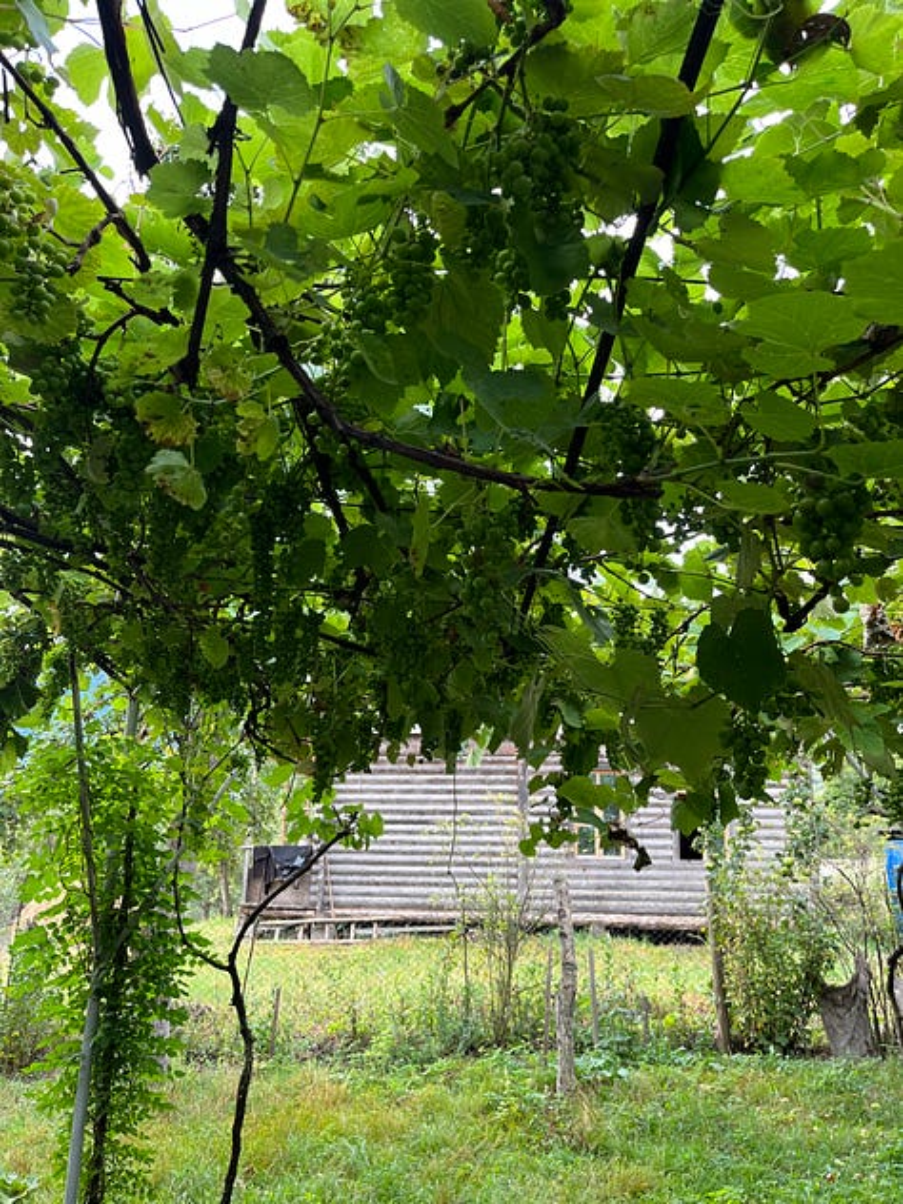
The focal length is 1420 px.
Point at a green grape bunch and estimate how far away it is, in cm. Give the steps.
Location: (831, 524)
Edge pixels: (831, 477), (831, 583)
Span in pixels = 583 - 477 = 106 px
Actual span ≈ 11.7 cm
Distance from the camera = focal length × actual span / span in pixels = 1420 × 11.7 / 106 = 156.7 cm
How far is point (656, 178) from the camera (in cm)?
154.7
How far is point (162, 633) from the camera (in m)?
2.16
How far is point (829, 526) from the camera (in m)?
1.56
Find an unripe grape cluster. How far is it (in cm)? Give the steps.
Location: (534, 197)
Edge pixels: (519, 300), (549, 98)
Span in pixels = √((549 - 519)² + (300 - 98)²) = 204 px
Actual span ≈ 21.6 cm
Distance from the camera = focal length × actual span / span in pixels = 1420 × 21.6 / 204 = 150.4 cm
